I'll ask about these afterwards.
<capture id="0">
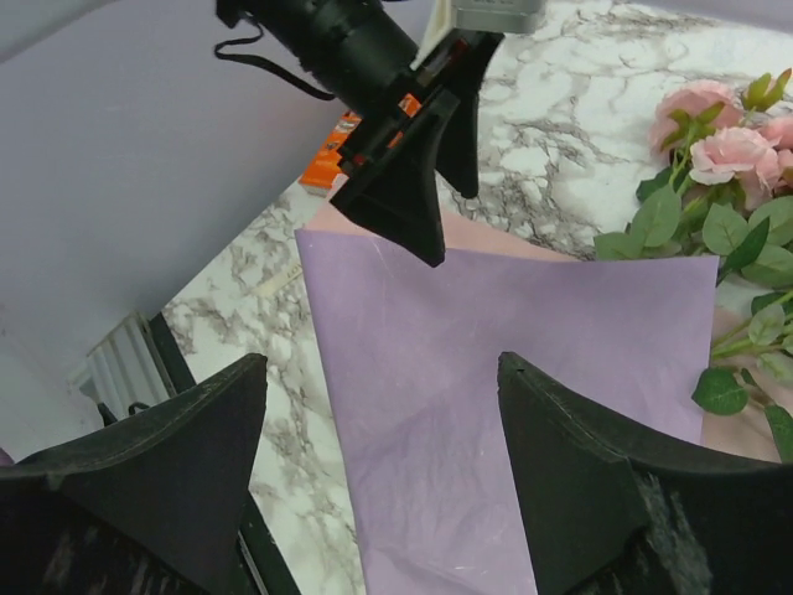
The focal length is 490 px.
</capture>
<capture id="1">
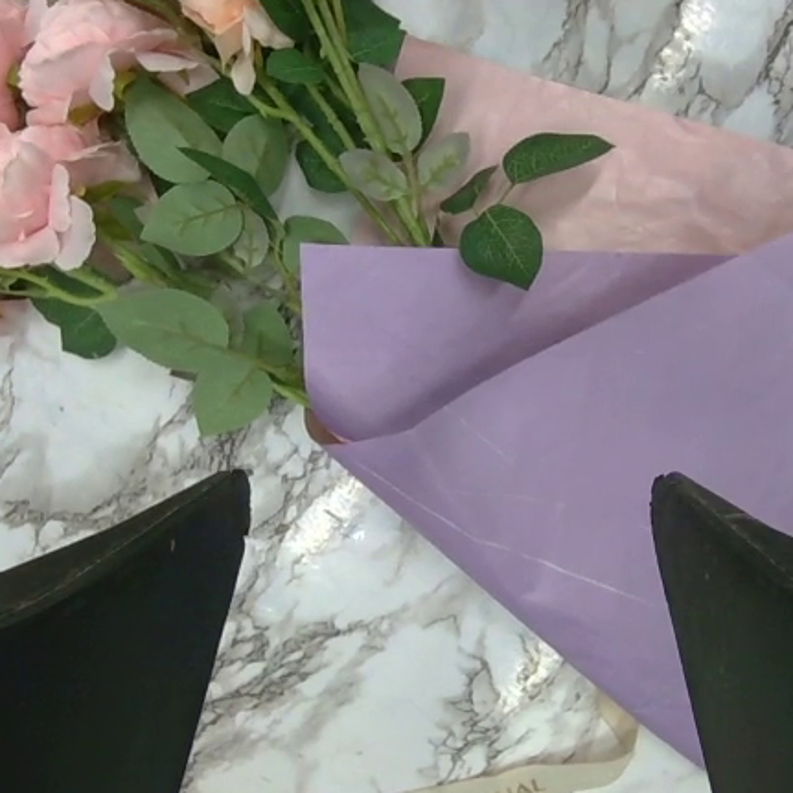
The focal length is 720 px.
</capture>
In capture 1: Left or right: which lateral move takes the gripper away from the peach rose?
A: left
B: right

B

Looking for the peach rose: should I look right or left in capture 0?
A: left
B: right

B

